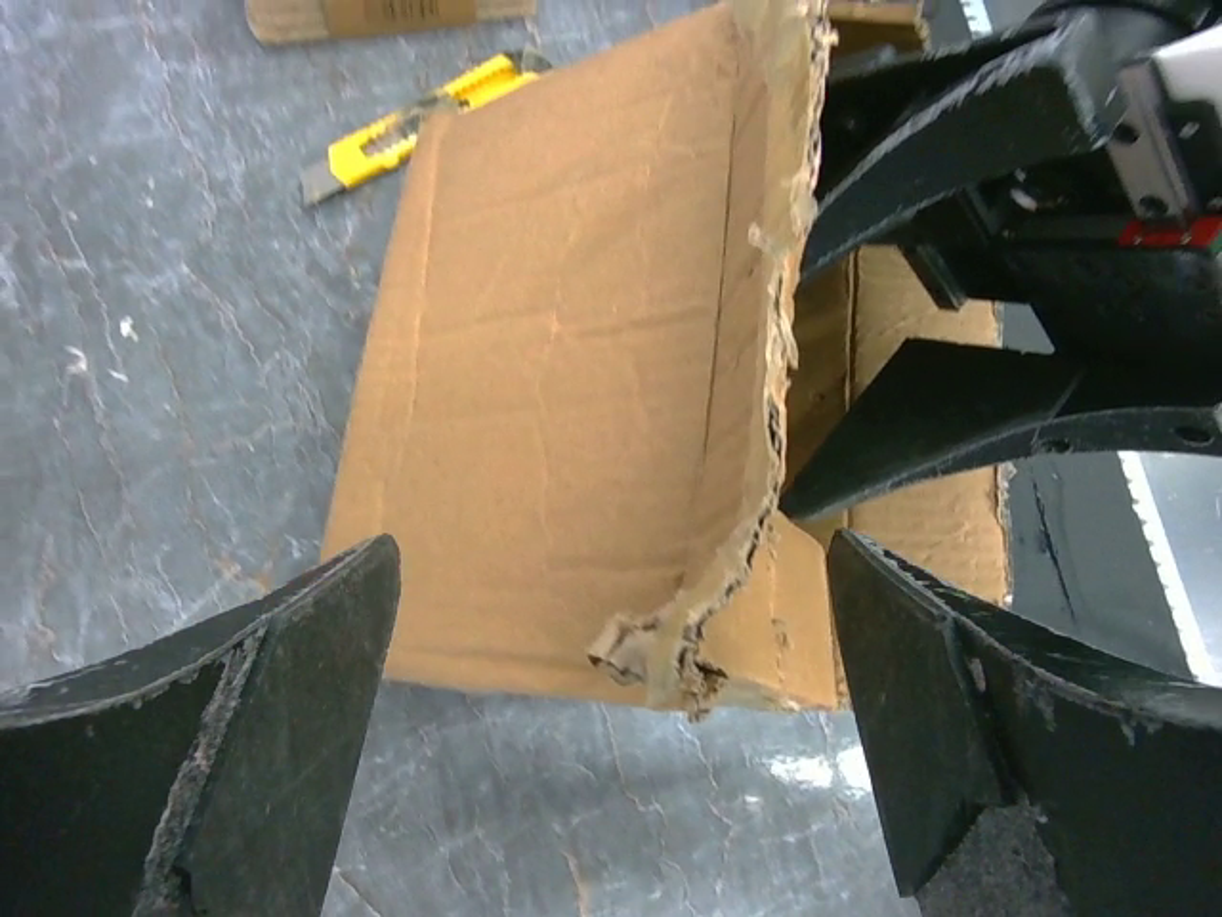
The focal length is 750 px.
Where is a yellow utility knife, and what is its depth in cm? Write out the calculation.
Pixel: (379, 148)
Opposite edges: (303, 188), (545, 58)
Size in pixels = √((545 - 303)² + (188 - 58)²) = 275 px
Physical size ≈ 14.4 cm
Depth = focal length × physical size / size in pixels = 750 × 14.4 / 275 = 39.3 cm
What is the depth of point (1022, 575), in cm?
36.1
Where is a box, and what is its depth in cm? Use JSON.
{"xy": [548, 348], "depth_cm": 20.8}
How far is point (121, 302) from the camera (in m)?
0.34
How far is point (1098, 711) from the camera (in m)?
0.07
